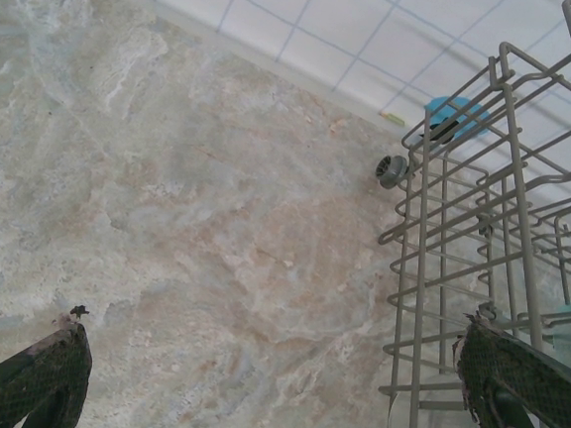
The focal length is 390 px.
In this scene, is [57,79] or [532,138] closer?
[57,79]

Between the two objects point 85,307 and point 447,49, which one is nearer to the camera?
point 85,307

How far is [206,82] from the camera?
1.240 feet

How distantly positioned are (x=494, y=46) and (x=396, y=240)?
0.23 metres

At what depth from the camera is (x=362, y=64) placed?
0.45 meters

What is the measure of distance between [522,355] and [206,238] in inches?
10.18

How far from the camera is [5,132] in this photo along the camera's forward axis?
276 millimetres

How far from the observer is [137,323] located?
262 millimetres

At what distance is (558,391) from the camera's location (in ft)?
0.22

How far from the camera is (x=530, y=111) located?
46.6cm

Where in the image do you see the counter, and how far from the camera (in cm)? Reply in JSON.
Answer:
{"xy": [154, 218], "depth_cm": 29.8}

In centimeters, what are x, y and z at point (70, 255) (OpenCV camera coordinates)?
(-14.8, 2.8, 26.2)

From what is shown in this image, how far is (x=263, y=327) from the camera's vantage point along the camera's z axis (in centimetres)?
30.0

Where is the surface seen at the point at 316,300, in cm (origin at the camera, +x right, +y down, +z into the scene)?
(2.6, 7.3, 33.0)

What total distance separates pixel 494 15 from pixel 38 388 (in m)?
0.46

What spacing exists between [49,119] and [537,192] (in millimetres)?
604

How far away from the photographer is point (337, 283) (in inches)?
13.59
